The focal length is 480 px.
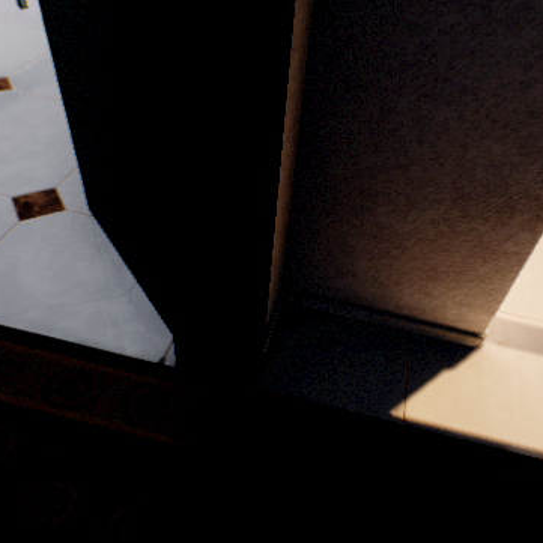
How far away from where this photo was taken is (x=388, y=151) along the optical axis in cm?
120

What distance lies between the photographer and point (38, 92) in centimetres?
260

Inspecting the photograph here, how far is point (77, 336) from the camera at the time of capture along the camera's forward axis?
1.60 m

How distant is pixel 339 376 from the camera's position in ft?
5.05

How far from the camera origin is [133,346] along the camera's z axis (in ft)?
5.21

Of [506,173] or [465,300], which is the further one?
[465,300]

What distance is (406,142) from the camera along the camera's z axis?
3.84 feet

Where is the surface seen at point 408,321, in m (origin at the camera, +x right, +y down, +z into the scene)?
(0.48, 0.17, 1.63)

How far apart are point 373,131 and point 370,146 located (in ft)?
0.15

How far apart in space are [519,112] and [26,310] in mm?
1565

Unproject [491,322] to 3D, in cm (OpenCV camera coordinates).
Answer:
(82, 19, 171)

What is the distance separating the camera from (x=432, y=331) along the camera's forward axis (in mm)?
1637

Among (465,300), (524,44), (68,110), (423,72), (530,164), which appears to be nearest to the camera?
(524,44)

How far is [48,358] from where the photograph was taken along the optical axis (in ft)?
5.04

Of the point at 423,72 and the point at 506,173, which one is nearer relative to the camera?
the point at 423,72

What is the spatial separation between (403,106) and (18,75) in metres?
2.40

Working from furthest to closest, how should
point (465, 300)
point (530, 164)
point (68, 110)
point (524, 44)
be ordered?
point (68, 110) > point (465, 300) > point (530, 164) > point (524, 44)

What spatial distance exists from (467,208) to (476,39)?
46 cm

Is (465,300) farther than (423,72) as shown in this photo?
Yes

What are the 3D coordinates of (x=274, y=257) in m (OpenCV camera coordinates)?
(0.02, -0.04, 1.38)

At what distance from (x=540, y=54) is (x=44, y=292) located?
162 centimetres

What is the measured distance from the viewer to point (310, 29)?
1044 mm

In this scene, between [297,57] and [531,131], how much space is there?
58 cm
